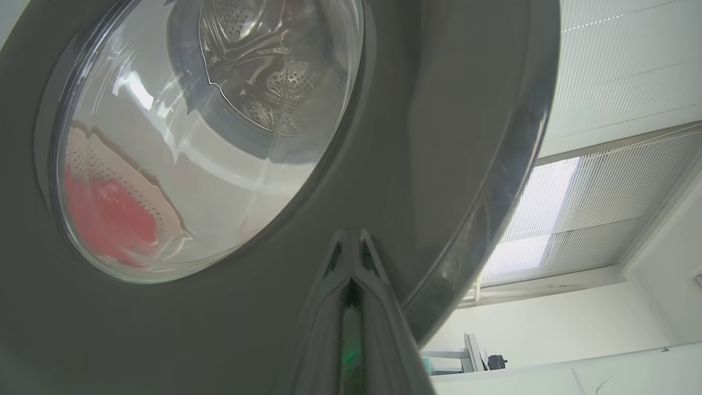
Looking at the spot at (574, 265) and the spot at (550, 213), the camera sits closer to the spot at (550, 213).
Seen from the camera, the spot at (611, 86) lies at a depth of 122cm.
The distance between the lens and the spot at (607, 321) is 193cm.
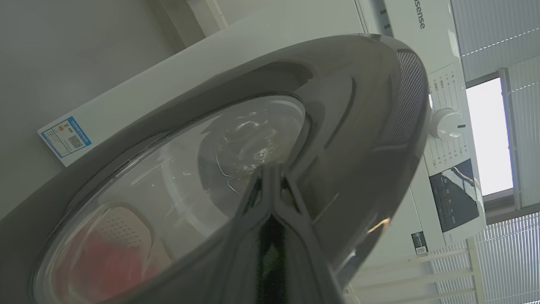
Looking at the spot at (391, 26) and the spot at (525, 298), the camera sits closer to the spot at (391, 26).
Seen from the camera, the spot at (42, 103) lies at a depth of 61cm.
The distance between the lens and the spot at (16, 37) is 59cm.
